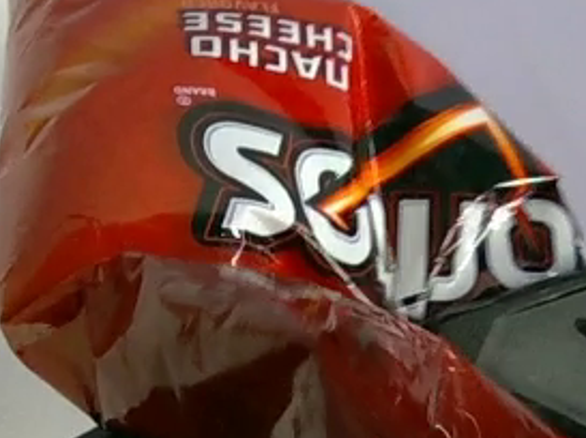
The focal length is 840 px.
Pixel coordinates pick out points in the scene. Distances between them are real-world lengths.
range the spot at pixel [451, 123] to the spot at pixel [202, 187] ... 5.9 cm.
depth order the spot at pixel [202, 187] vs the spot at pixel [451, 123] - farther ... The spot at pixel [451, 123].
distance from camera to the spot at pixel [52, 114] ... 14.8 cm.
